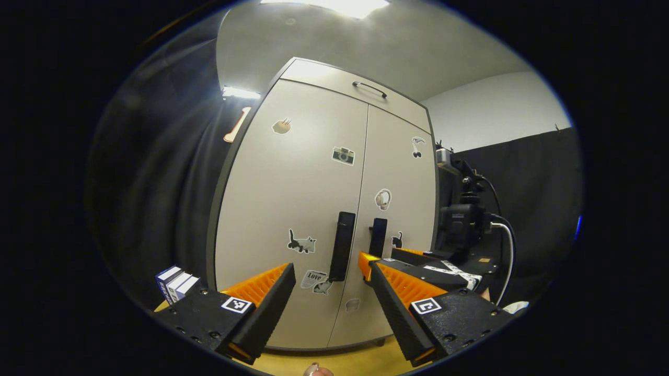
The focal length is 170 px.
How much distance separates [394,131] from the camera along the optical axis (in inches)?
15.62

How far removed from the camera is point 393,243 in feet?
1.09

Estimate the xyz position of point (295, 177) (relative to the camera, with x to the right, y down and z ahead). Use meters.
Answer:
(-0.068, -0.026, 0.289)

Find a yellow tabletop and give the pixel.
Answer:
(345, 363)

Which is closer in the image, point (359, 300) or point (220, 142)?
point (359, 300)

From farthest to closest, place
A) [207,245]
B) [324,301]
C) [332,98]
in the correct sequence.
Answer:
[332,98], [324,301], [207,245]

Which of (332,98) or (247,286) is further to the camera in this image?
(332,98)

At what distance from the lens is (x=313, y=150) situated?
12.21 inches

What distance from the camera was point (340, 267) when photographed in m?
0.25

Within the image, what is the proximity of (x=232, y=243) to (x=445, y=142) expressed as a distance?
1799 millimetres

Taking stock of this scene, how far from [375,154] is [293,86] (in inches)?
10.72

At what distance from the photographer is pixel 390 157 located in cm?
37.1

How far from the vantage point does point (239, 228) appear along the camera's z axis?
0.783 feet

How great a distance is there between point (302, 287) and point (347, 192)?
224 millimetres

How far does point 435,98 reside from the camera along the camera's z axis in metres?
1.48

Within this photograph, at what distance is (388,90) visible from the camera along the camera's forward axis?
44.1 centimetres

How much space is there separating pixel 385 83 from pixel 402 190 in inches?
74.24

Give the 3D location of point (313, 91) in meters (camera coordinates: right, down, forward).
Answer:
(-0.051, -0.275, 0.339)
